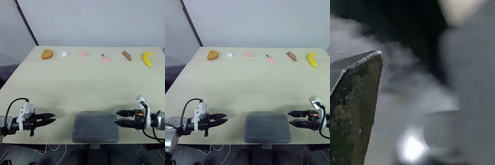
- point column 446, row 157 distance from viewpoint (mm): 382
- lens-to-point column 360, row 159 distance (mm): 83
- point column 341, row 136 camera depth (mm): 72
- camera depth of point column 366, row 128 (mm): 87
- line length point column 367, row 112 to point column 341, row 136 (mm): 17
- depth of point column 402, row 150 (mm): 426
